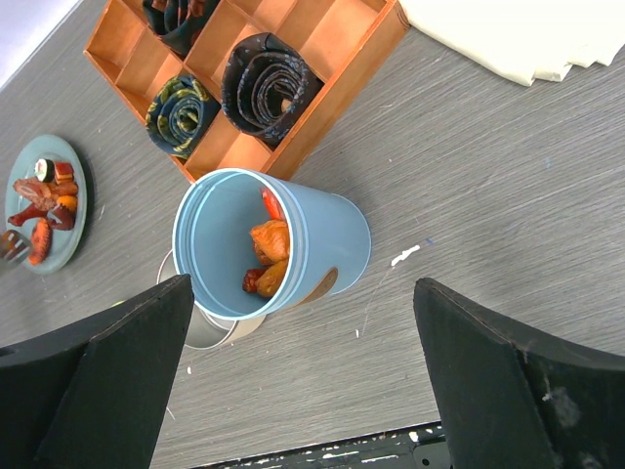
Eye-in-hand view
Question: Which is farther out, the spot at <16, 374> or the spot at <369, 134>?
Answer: the spot at <369, 134>

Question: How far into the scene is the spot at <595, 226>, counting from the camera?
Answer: 0.294 metres

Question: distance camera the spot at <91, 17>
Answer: 0.582 metres

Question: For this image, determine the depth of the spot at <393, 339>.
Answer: 0.366 metres

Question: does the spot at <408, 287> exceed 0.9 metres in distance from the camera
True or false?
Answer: false

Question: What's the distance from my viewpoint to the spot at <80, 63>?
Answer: 0.594 metres

